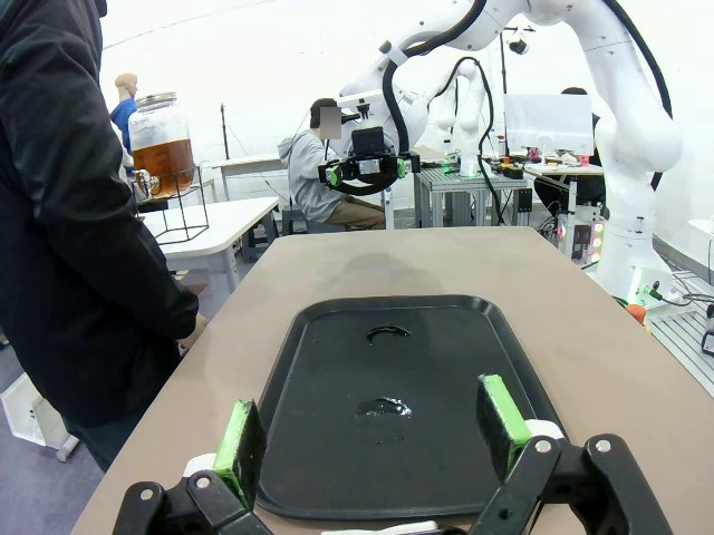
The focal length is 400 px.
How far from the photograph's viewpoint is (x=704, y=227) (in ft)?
2.692

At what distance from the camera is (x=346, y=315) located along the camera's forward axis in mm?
538

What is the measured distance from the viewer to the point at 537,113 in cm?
219.3

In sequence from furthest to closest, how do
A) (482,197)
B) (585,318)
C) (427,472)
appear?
(482,197)
(585,318)
(427,472)

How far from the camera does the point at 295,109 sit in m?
3.805

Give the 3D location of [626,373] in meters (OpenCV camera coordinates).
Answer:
(0.289, 0.107, 0.359)

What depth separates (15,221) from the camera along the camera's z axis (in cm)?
34.0

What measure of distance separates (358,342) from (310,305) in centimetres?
10.1

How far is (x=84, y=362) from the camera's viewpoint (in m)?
0.424

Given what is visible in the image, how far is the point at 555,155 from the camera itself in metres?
2.365

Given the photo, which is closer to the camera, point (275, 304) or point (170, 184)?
point (275, 304)

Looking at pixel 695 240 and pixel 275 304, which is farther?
pixel 695 240

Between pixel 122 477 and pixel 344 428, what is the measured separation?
20.8cm

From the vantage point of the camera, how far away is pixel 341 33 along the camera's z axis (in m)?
3.495

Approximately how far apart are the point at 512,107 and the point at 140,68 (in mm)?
3911

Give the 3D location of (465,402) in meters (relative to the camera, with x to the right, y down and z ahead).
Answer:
(0.102, 0.121, 0.358)

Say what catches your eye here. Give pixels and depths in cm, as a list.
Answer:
- tray (445, 336): 47.2 cm
- jar (162, 144): 85.3 cm

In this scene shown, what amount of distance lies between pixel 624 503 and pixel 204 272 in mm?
3467
